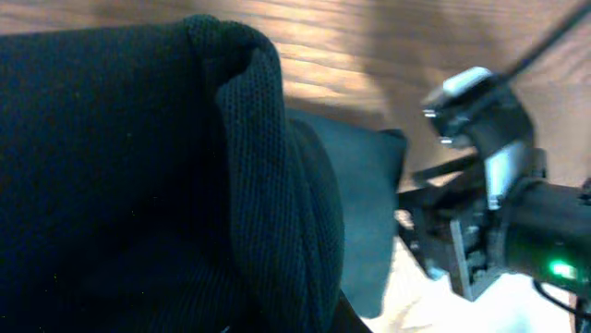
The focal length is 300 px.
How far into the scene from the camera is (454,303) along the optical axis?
1.067 feet

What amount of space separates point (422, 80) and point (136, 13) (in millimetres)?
249

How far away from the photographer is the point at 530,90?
36.7 cm

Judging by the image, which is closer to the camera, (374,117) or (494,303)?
(374,117)

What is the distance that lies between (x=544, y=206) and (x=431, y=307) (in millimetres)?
203

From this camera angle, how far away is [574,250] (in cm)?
13.9

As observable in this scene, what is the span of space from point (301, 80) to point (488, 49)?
23.6 centimetres

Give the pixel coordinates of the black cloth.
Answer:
(138,185)

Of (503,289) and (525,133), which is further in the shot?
(503,289)

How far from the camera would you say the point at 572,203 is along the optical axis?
14.7 centimetres

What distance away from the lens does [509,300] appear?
36.4cm

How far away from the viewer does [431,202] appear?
0.590 ft

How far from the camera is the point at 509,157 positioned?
17.1cm

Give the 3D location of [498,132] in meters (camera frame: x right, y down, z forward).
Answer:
(0.113, -0.019, 0.168)

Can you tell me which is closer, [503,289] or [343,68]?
[343,68]

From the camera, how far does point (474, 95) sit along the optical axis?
16.7 centimetres

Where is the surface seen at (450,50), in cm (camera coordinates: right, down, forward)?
(15.7, -12.0, 30.8)

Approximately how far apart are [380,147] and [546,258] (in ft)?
0.382
